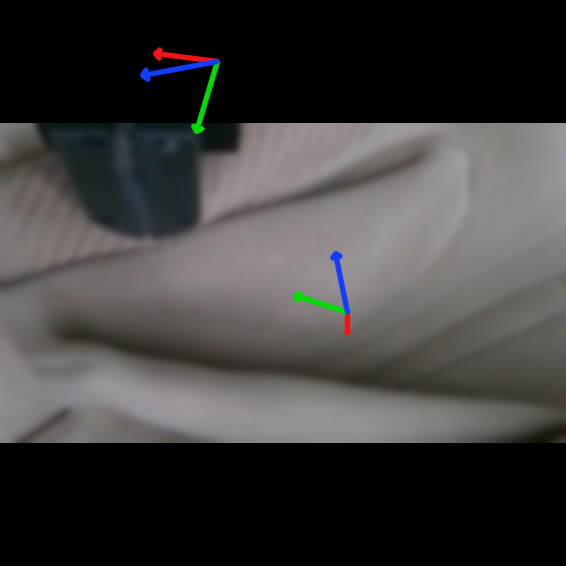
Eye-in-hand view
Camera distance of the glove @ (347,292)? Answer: Around 11.3 cm
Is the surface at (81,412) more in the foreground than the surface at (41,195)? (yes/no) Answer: No
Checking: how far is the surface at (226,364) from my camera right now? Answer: Around 11.3 cm
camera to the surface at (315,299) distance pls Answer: Around 11.2 cm
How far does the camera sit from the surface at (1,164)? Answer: Around 9.4 cm
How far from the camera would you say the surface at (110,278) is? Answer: Around 9.8 cm
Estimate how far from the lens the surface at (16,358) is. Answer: Around 9.7 cm
